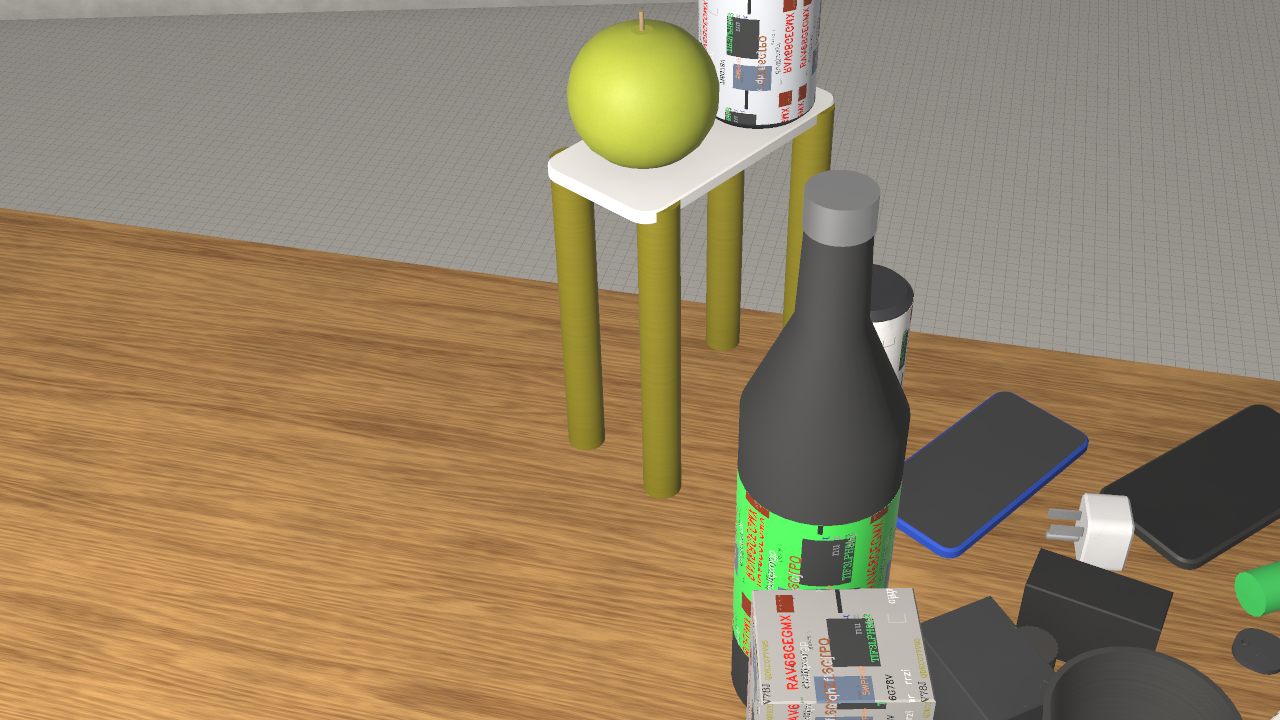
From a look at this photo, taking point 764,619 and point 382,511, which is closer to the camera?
point 764,619

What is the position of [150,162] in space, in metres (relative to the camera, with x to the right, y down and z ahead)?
(-0.926, -0.373, 2.718)

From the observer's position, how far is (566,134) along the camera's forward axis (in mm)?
2767

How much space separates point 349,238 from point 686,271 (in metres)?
0.596

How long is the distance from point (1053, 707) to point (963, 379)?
327 millimetres

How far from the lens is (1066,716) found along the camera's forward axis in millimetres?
669

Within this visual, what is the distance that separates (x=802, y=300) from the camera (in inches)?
23.46

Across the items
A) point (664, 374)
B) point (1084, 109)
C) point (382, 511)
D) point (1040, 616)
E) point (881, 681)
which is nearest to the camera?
point (881, 681)

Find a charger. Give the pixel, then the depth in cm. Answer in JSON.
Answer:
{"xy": [1097, 530], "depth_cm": 78.9}

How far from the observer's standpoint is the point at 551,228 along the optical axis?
2.518 m

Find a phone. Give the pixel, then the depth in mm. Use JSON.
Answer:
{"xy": [982, 472], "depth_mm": 863}

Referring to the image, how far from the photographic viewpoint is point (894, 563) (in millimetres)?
819

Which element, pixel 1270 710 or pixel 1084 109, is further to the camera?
pixel 1084 109

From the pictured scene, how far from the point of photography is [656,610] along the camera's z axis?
795mm

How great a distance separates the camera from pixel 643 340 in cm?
79.2

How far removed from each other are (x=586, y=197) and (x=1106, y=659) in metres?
0.343

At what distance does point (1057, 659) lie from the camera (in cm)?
76.3

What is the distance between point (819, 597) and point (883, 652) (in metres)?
0.040

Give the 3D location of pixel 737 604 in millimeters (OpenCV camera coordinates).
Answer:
(48, 121, 711)
